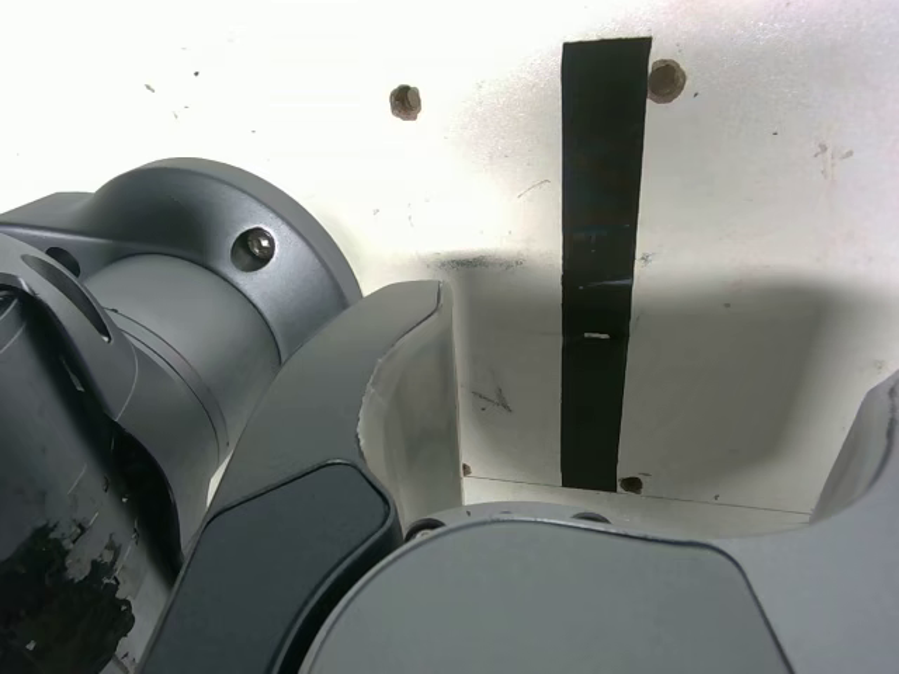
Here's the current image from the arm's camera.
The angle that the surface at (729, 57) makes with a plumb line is 90 degrees.
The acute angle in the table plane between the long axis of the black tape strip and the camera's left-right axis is 84 degrees.
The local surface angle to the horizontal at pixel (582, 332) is 1 degree.
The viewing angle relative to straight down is 36 degrees.
